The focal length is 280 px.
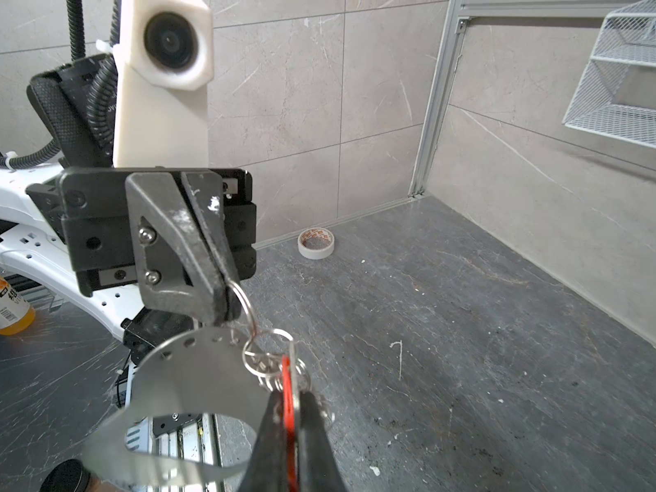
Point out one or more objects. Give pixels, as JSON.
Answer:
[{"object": "keyring", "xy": [269, 358]}]

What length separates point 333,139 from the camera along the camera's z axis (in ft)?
2.365

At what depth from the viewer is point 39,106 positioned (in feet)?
0.487

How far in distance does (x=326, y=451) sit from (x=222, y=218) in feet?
0.307

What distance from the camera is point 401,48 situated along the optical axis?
679mm

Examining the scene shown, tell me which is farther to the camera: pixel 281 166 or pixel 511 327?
pixel 281 166

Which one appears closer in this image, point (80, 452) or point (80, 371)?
point (80, 452)

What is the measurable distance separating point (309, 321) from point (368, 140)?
0.494 metres

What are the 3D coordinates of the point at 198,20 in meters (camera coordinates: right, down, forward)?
(-0.053, -0.086, 0.107)

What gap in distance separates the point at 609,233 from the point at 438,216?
315 millimetres

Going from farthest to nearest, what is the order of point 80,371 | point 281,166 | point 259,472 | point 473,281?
point 281,166 → point 473,281 → point 80,371 → point 259,472

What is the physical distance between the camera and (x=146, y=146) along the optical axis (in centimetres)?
13.8

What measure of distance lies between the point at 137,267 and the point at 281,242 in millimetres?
581

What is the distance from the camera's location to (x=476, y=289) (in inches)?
23.91

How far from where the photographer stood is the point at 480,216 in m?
0.782

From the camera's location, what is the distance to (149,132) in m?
0.134

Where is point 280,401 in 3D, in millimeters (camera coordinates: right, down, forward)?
(-15, 46, 85)

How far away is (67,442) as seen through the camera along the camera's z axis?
1.201 feet
